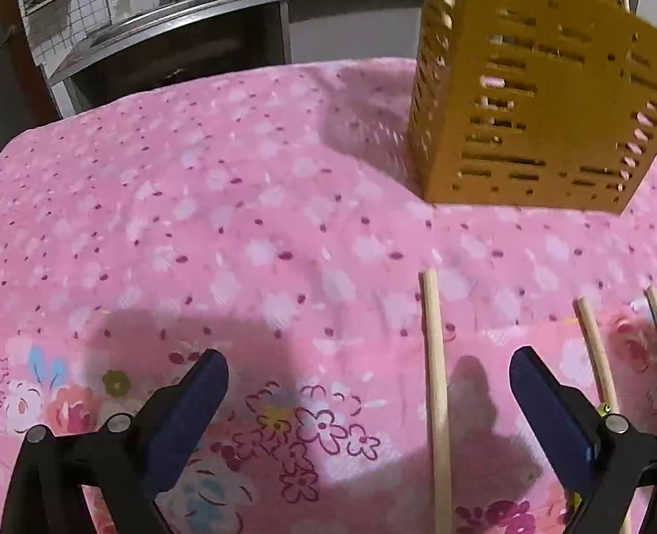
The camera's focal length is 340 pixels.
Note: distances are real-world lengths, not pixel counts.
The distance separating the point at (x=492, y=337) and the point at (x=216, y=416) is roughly 11 cm.
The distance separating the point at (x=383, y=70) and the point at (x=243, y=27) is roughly 74 cm.
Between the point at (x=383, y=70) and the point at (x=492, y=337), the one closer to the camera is the point at (x=492, y=337).
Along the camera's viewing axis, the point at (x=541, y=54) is 10 cm out.
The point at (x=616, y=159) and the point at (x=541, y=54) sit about 9 cm from each other.
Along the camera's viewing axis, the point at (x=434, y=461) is 10 cm out.
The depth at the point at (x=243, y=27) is 76 cm.
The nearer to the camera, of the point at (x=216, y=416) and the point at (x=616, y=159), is the point at (x=216, y=416).
